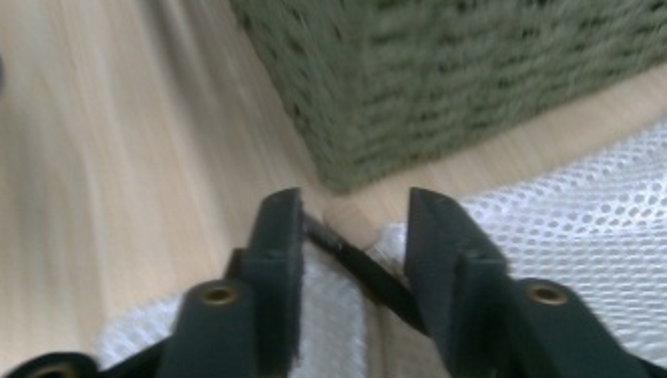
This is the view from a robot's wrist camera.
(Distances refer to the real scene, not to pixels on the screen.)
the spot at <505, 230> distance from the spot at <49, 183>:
149 mm
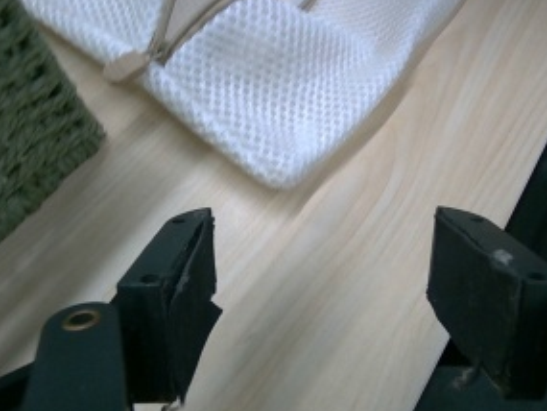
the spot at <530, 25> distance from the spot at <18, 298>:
270 mm
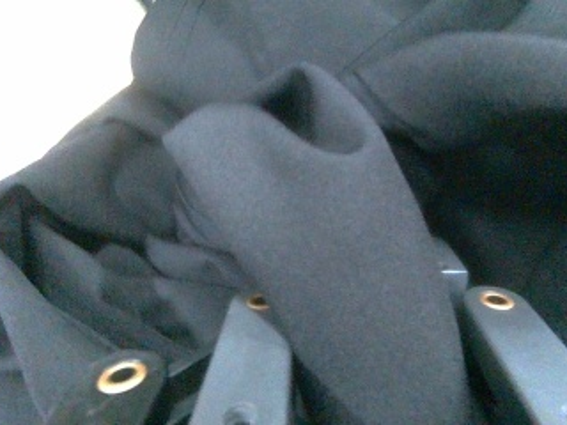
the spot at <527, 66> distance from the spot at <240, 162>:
68 mm
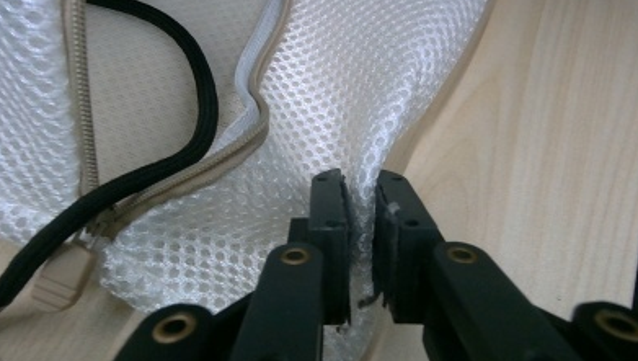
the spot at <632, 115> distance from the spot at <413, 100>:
91 mm
